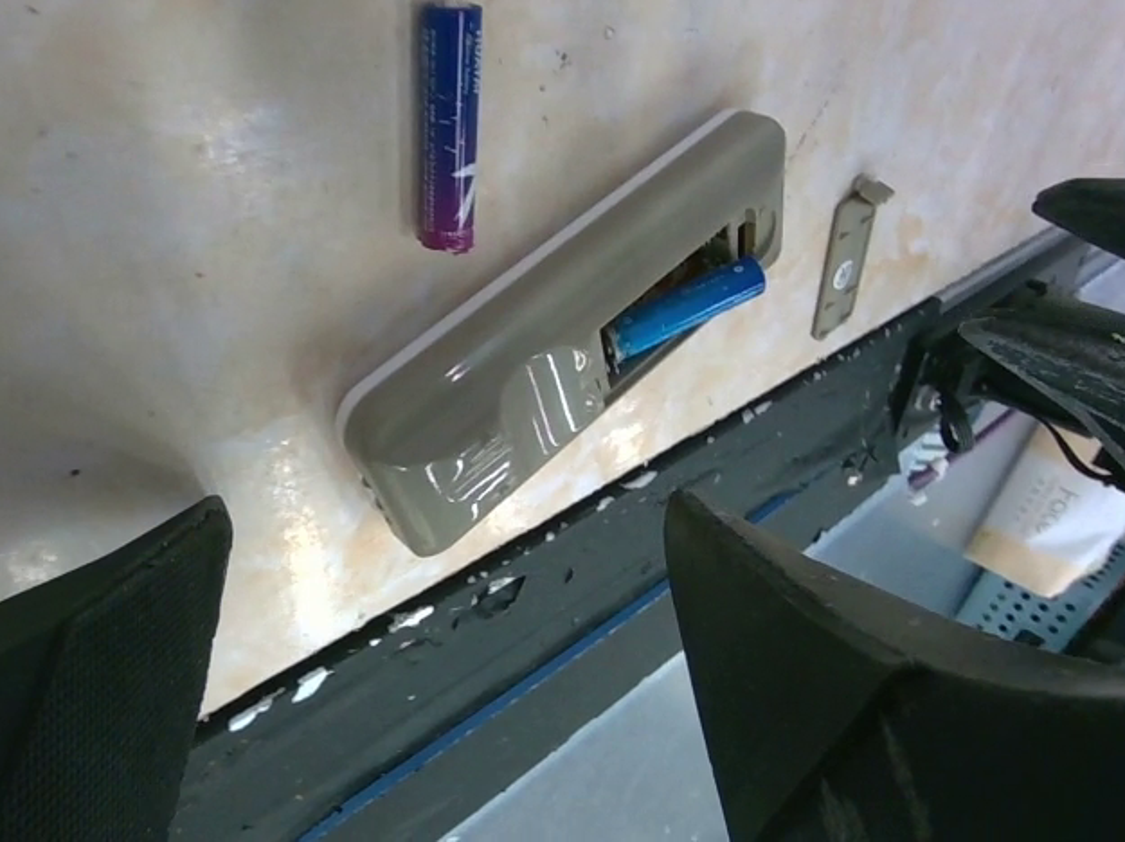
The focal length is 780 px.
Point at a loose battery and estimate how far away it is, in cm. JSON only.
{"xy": [450, 128], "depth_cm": 13.8}
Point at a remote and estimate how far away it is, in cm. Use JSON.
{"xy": [522, 366], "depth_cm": 16.0}
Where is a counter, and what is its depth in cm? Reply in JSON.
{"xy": [36, 247], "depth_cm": 11.2}
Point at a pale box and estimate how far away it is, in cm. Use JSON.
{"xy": [1062, 519], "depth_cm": 60.5}
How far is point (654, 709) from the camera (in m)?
0.357
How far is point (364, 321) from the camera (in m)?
0.156
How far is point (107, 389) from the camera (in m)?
0.129
